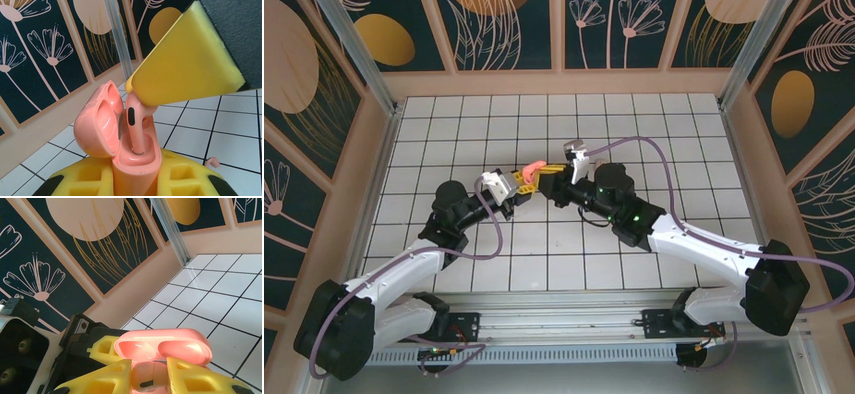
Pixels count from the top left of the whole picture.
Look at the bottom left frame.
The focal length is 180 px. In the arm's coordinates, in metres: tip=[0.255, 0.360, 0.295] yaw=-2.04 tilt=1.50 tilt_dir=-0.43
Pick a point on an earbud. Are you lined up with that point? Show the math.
Earbud: pixel (151, 378)
Where the gripper would land, going straight down: (149, 368)
Offset right in the image ≈ 0.002 m
Offset up in the image ≈ -0.007 m
Image right, in the arm's axes = (cos(yaw), sin(yaw)) = (cos(-2.04), sin(-2.04)) = (-0.452, -0.892)
Image up, in the arm's axes = (-sin(yaw), cos(yaw)) = (0.892, -0.452)
Move = offset right · image right + offset up · image up = 0.002 · (-0.452, -0.892) + (-0.007) · (0.892, -0.452) = (-0.007, 0.001) m
New position = tip + move = (0.255, 0.360) + (-0.007, 0.001) = (0.248, 0.361) m
Distance to move = √((-0.007)² + 0.001²) = 0.007 m
Lined up (within 0.02 m)? 0.007 < 0.02, so yes
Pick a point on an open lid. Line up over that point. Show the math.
Open lid: pixel (163, 347)
Where the gripper would land, going straight down: (149, 368)
Offset right in the image ≈ 0.008 m
Offset up in the image ≈ 0.012 m
Image right, in the arm's axes = (cos(yaw), sin(yaw)) = (cos(-2.04), sin(-2.04)) = (-0.452, -0.892)
Image up, in the arm's axes = (-sin(yaw), cos(yaw)) = (0.892, -0.452)
Move = offset right · image right + offset up · image up = 0.008 · (-0.452, -0.892) + 0.012 · (0.892, -0.452) = (0.007, -0.013) m
New position = tip + move = (0.255, 0.360) + (0.007, -0.013) = (0.262, 0.347) m
Distance to move = √(0.007² + (-0.013)²) = 0.015 m
Lined up before moving (within 0.02 m)? 0.015 < 0.02, so yes
